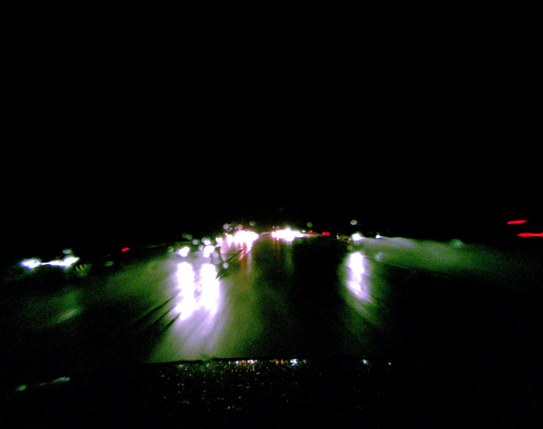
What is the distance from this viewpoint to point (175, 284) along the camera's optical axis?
330 inches

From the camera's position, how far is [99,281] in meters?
9.51

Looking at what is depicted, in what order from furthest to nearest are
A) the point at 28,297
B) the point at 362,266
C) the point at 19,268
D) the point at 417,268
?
the point at 19,268 > the point at 362,266 > the point at 417,268 > the point at 28,297

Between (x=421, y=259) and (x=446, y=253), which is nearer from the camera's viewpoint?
(x=421, y=259)

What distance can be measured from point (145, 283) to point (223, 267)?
3.94 m

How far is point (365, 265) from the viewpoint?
11091mm

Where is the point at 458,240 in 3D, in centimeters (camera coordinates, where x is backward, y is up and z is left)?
(-1453, -151, -1091)

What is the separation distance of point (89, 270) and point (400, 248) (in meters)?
19.3

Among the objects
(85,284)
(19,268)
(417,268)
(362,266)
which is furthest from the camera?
(19,268)

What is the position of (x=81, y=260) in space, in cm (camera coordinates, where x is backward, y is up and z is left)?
(-954, -182, 760)

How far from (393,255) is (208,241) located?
10.9 m

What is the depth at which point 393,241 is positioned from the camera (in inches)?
850

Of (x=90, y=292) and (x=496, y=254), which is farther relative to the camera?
(x=496, y=254)

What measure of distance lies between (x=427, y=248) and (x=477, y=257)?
4.35 meters

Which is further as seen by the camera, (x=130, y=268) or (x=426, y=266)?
(x=130, y=268)

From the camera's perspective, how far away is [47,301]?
664 centimetres

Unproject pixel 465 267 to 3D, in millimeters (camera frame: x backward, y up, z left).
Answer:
(-9652, -2077, -7582)

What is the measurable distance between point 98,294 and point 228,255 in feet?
36.4

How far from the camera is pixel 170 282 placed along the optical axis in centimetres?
855

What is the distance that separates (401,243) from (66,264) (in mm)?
21658

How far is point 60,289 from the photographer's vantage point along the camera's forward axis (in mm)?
8188

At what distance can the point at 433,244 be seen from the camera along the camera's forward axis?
1658 centimetres

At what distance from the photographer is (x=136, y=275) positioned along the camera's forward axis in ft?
34.6
